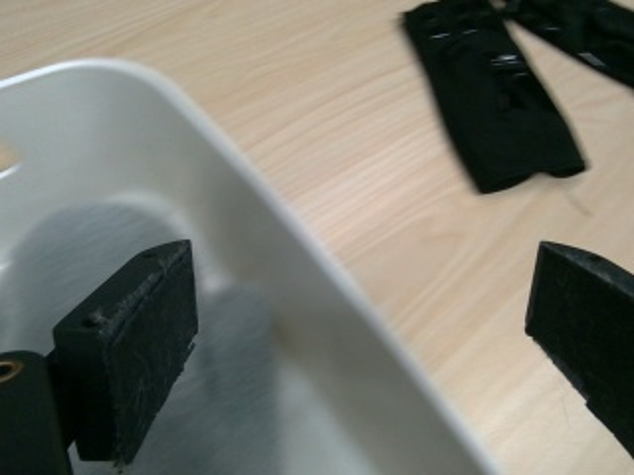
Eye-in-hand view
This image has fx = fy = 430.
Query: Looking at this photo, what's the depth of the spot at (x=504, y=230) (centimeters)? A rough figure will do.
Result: Approx. 28 cm
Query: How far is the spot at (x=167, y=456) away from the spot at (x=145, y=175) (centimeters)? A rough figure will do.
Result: Approx. 14 cm
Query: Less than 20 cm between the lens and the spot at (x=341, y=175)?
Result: Nope
